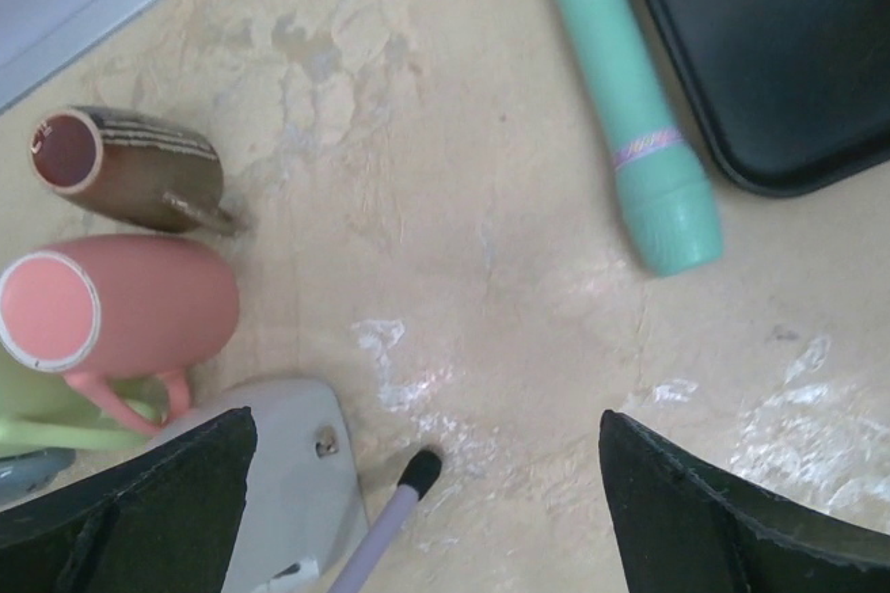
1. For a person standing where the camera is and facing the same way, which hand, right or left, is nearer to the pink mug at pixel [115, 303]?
left
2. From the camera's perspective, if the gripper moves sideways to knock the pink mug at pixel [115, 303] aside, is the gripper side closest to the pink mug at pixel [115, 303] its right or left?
left
